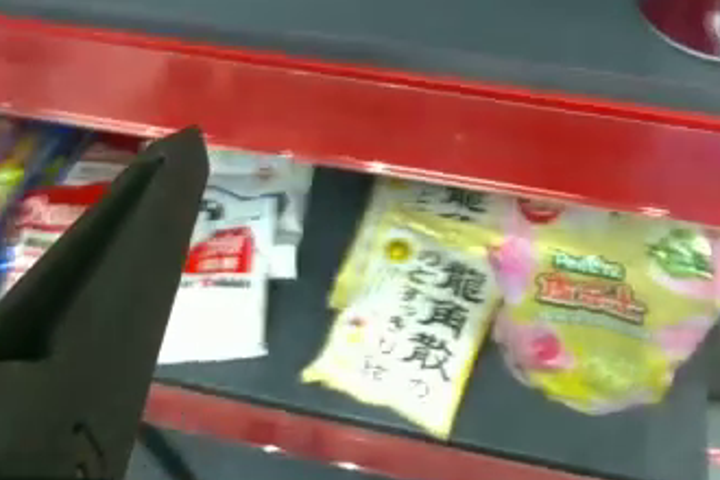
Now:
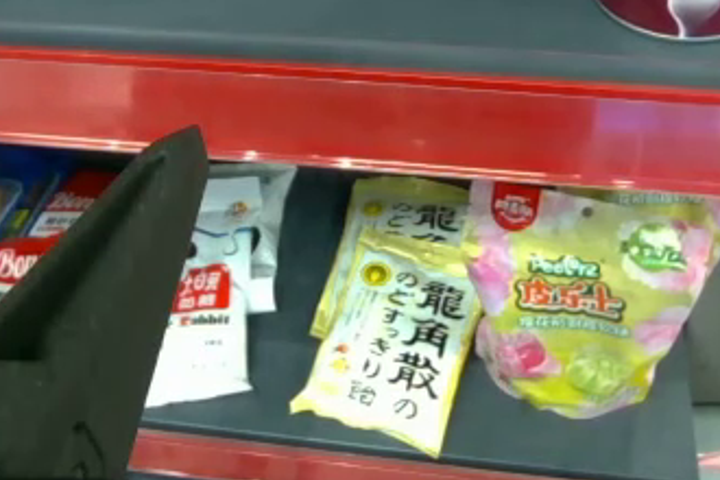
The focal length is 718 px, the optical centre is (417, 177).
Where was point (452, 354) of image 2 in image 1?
[468, 337]
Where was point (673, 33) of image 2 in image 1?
[716, 54]
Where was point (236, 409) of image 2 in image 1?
[251, 373]
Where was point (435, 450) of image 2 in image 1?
[444, 432]
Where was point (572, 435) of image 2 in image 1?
[583, 429]
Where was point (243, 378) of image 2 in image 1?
[259, 343]
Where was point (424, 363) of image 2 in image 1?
[439, 344]
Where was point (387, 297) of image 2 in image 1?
[407, 275]
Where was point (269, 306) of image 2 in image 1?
[290, 273]
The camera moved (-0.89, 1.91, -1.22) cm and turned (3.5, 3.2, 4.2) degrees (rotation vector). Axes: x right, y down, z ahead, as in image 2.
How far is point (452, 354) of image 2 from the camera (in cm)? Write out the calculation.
Match in image 1: (468, 337)
Lens distortion: small
With the camera's turn undone = (468, 337) rotated by (-3.5, -3.2, -4.2) degrees = (442, 380)
Shift in y = 380 - 354 = 26 px
Pixels from centre = 380 - 177 = 203 px
Depth = (focal length · move down - pixels from centre · move ahead) / shift = (718 · 1.91 - 203 · (-1.22)) / 26 = (1371.38 - (-247.66)) / 26 = 1619.04 / 26 = 62.3 cm
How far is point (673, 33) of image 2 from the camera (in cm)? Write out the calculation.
Match in image 1: (716, 54)
Lens distortion: small
With the camera's turn undone = (716, 54) rotated by (-3.5, -3.2, -4.2) degrees = (660, 81)
Shift in y = 81 - 33 = 48 px
Pixels from centre = 81 - 177 = -96 px
Depth = (focal length · move down - pixels from centre · move ahead) / shift = (718 · 1.91 - (-96) · (-1.22)) / 48 = (1371.38 - 117.12) / 48 = 1254.26 / 48 = 26.1 cm
